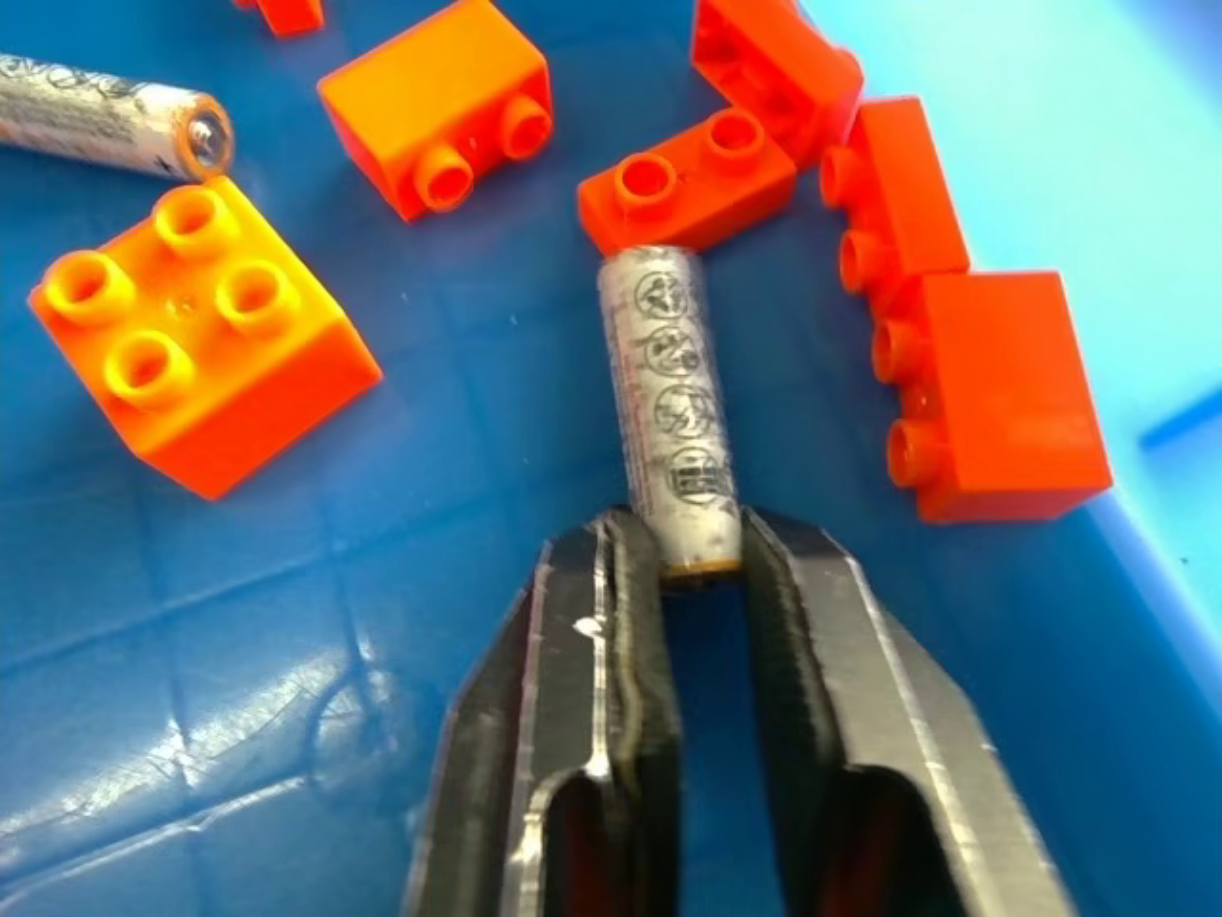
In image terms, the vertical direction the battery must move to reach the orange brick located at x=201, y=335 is down.
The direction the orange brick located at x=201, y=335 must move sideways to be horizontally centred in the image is right.
